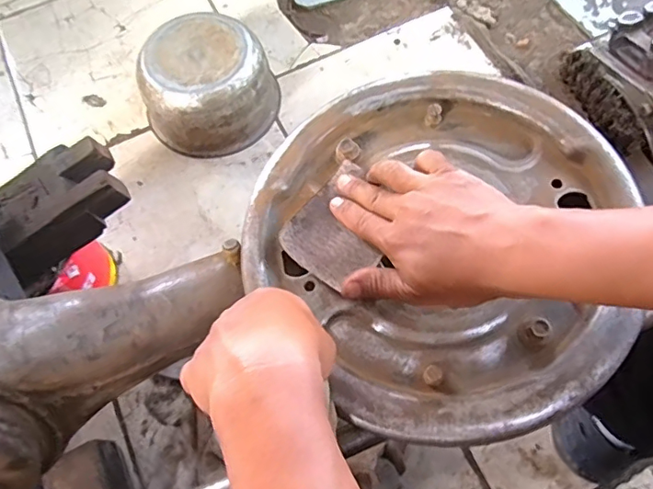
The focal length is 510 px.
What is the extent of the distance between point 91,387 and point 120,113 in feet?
2.066

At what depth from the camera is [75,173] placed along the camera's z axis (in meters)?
0.617

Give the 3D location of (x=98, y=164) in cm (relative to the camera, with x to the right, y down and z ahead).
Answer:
(-27.7, -9.8, 62.3)

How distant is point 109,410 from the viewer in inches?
28.60

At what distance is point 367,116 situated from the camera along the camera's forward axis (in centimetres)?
45.1

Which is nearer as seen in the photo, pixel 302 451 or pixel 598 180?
pixel 302 451

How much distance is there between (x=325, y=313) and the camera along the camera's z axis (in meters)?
0.396

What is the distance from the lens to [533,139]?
421 millimetres

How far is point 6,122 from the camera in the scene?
913mm

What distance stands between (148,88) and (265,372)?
682 mm

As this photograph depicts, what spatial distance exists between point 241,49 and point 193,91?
10.2 centimetres

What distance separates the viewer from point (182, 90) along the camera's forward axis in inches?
30.65

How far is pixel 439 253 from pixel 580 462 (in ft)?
1.473

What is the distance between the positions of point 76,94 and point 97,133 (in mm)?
104

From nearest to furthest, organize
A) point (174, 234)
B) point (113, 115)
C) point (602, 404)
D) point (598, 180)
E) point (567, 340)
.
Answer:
point (567, 340) < point (598, 180) < point (602, 404) < point (174, 234) < point (113, 115)

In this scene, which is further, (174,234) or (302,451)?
(174,234)

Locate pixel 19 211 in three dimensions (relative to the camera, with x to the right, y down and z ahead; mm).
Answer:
(-370, -39, 617)

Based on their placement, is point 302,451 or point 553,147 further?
point 553,147

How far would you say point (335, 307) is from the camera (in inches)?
15.61

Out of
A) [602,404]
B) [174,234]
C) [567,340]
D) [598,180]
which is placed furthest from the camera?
[174,234]

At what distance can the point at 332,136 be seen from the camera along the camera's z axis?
44.9 cm

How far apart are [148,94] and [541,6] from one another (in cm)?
73.0

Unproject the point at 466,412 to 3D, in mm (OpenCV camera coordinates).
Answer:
(94, 113, 343)
